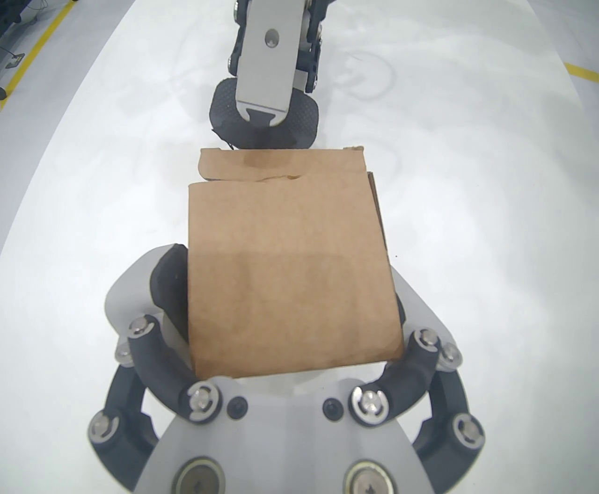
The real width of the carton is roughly eighty-two millimetres.
